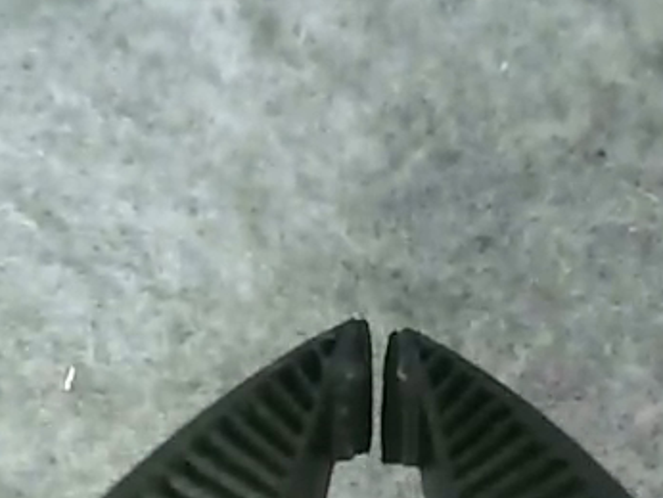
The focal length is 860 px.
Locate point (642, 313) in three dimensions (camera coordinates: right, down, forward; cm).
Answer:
(4.7, 1.0, 12.7)

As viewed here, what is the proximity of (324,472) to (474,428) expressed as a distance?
19 mm

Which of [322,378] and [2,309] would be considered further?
[2,309]

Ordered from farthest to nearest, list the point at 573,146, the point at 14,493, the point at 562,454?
the point at 14,493 > the point at 573,146 > the point at 562,454

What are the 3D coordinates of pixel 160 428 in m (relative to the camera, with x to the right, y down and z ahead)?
(-0.026, 0.028, 0.141)

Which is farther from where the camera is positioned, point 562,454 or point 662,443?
point 662,443

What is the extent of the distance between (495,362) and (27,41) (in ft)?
0.27

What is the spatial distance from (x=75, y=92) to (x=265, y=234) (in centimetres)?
3.3

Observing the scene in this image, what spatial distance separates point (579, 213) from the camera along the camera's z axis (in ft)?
0.41

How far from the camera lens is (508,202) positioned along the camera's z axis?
12.5cm

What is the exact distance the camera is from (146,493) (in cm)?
9.7

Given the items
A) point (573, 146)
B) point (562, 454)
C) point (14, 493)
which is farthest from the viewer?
point (14, 493)

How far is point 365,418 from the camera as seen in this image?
0.12 meters

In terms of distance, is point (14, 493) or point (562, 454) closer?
point (562, 454)

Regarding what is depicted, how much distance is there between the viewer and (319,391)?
112 millimetres

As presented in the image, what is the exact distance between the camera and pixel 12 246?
0.14 m

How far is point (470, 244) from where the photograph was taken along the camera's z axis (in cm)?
12.7

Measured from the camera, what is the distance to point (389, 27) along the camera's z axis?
12.0cm

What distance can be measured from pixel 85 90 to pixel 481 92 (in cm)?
5.6

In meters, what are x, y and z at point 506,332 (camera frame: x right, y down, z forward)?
(0.027, 0.013, 0.130)

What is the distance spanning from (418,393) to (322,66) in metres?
0.05

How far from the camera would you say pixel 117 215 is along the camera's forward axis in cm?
13.3

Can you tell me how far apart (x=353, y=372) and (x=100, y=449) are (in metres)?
0.05
